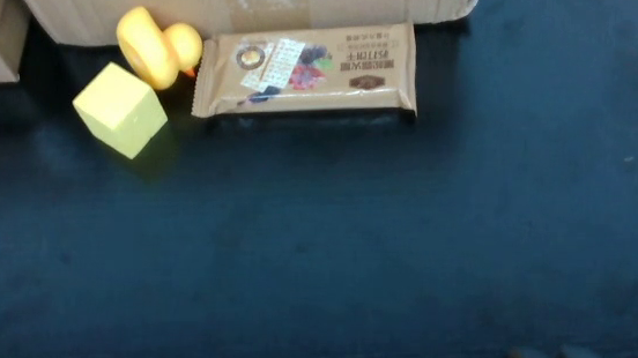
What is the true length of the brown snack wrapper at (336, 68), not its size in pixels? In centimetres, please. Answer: 13.3 cm.
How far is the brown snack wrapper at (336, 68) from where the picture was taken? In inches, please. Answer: 16.8 in.
